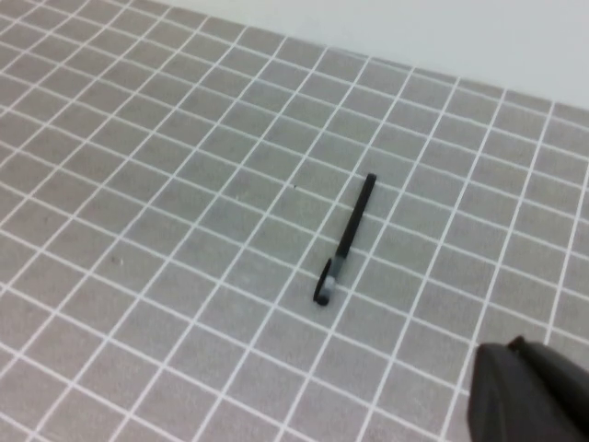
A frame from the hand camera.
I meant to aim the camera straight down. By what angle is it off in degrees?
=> Around 37°
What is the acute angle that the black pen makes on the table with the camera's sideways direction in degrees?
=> Around 68°
